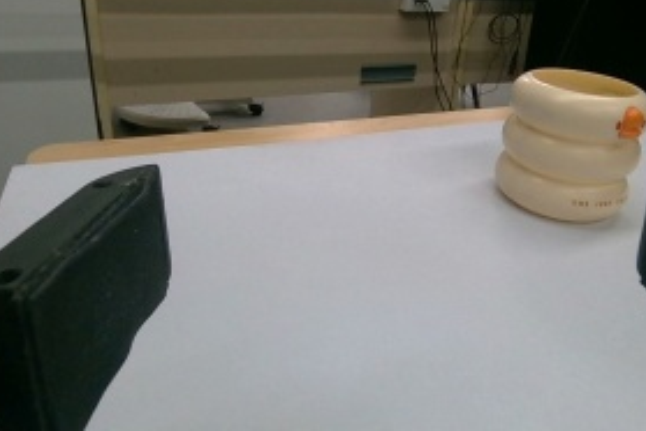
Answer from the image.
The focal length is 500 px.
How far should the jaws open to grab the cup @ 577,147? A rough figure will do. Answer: My estimate is 4in.
